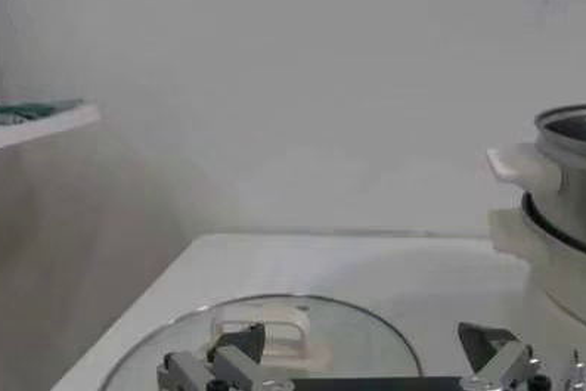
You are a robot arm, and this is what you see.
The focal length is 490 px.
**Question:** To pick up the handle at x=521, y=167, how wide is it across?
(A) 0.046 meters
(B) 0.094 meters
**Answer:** A

